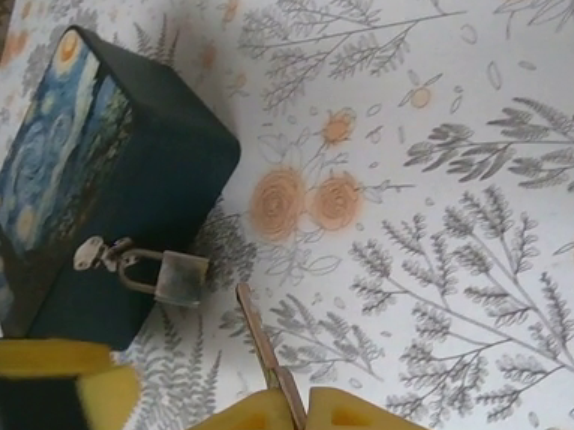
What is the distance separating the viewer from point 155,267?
1.128 ft

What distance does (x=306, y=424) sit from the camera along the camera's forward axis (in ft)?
0.258

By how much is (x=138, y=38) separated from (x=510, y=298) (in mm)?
353

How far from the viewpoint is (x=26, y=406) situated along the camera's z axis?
222mm

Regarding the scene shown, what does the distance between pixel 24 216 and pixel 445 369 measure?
265mm

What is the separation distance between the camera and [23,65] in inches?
24.63

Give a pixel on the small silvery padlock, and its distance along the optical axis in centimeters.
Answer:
(171, 274), 33.2 centimeters

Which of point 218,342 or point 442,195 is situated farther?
point 218,342

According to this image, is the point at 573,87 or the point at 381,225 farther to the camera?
the point at 381,225

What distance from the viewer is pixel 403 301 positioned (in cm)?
25.3

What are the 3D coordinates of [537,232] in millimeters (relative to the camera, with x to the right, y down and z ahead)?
(94, 7, 218)

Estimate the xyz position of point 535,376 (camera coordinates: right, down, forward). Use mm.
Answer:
(89, 58, 211)

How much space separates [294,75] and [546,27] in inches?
5.42

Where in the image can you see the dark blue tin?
[89,183]

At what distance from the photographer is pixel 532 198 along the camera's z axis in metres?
0.222

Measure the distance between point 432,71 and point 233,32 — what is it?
0.157 m

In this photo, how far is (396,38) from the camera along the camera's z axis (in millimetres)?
279

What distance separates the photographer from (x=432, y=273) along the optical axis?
0.808 feet

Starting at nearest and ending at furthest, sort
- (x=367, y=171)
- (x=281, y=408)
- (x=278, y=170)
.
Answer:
(x=281, y=408) → (x=367, y=171) → (x=278, y=170)

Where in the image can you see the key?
(266, 354)
